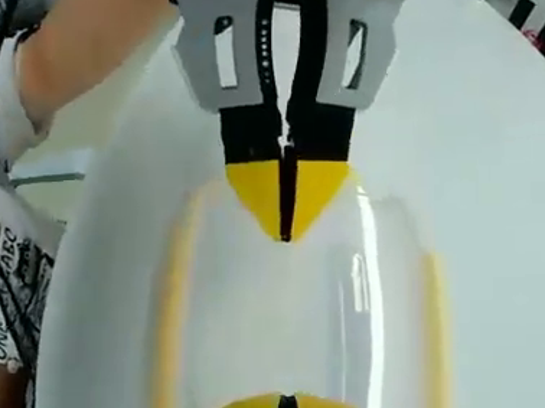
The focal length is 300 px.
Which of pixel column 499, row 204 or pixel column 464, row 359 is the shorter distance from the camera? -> Pixel column 464, row 359 is closer to the camera.
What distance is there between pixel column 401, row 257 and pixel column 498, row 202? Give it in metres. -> The distance is about 0.160 m.
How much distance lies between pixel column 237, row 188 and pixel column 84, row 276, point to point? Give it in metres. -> Around 0.163 m, point to point.
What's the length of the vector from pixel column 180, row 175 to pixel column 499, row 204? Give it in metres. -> I get 0.326 m.
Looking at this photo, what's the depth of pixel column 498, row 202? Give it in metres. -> The depth is 0.270 m.
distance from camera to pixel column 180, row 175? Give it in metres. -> 0.251 m from the camera.
